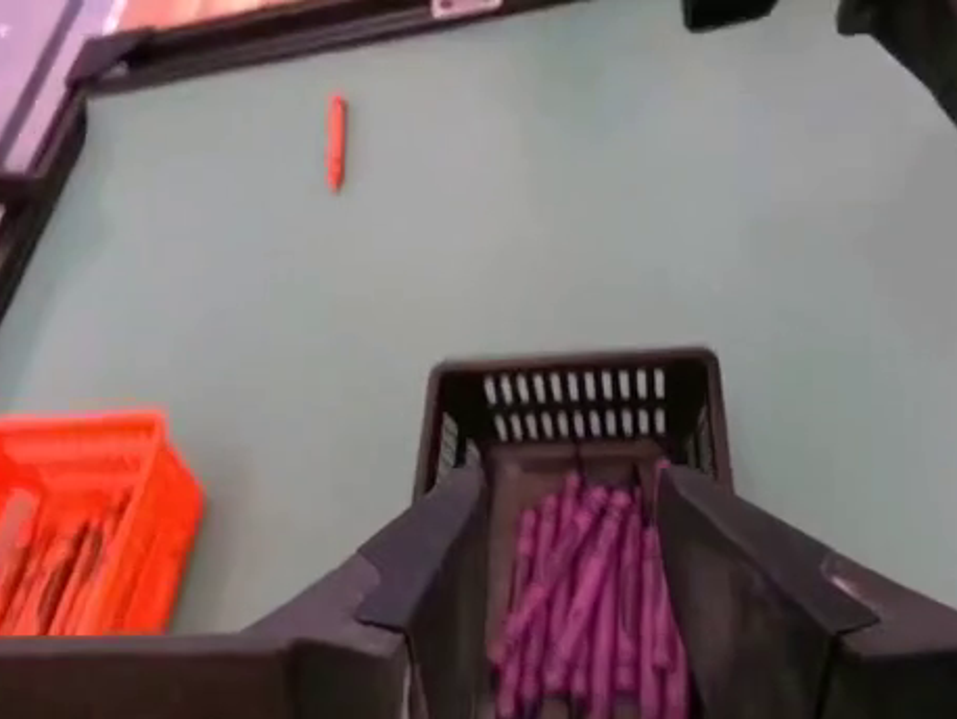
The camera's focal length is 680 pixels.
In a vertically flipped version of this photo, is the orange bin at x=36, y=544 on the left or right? Left.
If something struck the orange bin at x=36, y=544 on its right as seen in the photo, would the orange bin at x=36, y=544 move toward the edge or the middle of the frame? The edge.
